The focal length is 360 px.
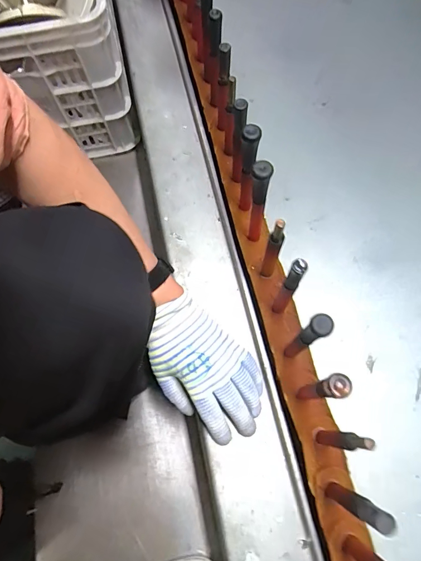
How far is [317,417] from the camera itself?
0.41 m

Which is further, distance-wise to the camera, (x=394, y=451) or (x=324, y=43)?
(x=324, y=43)

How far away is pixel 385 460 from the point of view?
41.1cm

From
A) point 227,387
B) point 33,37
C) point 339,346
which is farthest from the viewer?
point 33,37

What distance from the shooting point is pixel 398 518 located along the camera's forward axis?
386 millimetres

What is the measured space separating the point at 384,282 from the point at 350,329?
86 millimetres

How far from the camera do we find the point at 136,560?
527mm

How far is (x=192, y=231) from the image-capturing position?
1.714 feet

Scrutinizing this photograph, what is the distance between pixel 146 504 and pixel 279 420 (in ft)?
0.95

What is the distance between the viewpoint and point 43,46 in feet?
1.82

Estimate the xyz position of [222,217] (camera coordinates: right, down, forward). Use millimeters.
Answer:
(18, -94, 535)

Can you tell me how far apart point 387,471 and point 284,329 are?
198mm

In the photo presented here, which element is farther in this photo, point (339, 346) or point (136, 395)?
point (136, 395)

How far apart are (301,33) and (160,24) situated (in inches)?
11.23

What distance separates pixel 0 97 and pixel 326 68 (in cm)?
59.5

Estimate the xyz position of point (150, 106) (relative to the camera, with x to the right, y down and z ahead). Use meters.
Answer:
(-0.102, -0.297, 0.609)

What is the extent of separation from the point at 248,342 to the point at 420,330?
9.08 inches

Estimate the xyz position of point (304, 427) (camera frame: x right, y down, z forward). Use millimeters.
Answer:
(109, 170, 410)

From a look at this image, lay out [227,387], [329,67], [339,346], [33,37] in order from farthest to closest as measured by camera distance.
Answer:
[329,67], [33,37], [339,346], [227,387]

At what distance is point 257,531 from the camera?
387mm

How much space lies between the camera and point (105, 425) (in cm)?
59.5

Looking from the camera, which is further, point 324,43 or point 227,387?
point 324,43

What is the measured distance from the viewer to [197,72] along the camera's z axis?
624 mm
